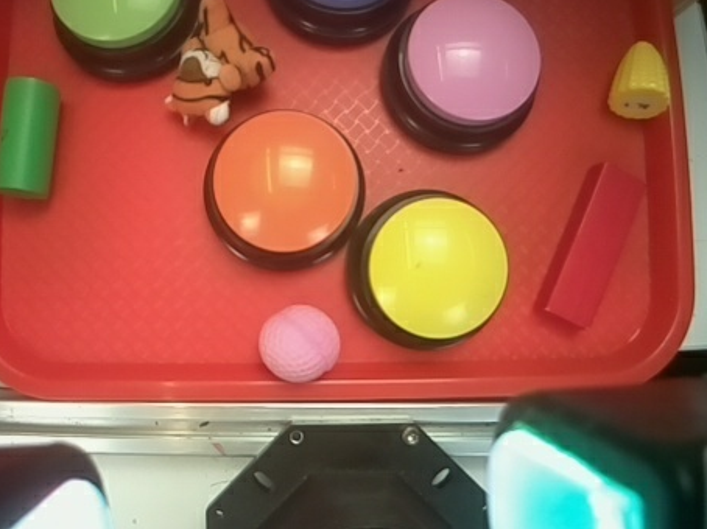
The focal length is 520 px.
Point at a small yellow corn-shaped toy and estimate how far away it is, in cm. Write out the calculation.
Location: (640, 80)
Opposite edges: (612, 80), (668, 80)
Size in the image = 668 - 612 = 56 px
Actual size ≈ 3.0 cm
Depth = focal length · actual size / size in the image = 520 · 3.0 / 56 = 27.9 cm
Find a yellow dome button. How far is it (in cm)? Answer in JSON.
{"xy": [438, 265], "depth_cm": 25.1}
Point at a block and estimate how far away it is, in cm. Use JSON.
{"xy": [594, 243], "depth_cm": 28.3}
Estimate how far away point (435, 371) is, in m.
0.279
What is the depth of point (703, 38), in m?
0.304
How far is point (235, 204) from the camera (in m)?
0.257
